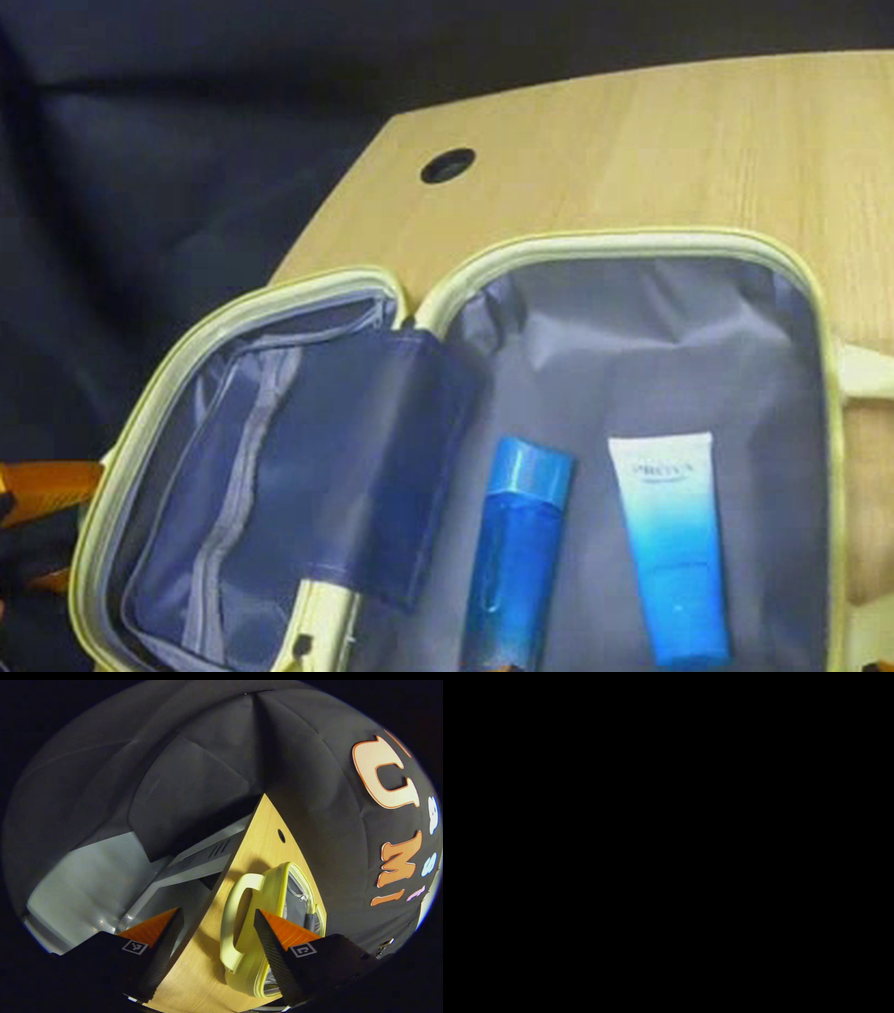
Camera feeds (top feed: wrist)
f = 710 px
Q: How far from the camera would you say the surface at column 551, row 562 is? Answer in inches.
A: 11.7
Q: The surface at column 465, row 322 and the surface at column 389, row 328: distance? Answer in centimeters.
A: 4.4
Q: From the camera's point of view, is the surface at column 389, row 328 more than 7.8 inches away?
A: Yep
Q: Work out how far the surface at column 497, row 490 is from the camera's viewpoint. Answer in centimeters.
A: 31.7
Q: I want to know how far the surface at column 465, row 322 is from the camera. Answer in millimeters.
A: 384
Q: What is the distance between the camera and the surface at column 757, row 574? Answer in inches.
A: 10.0
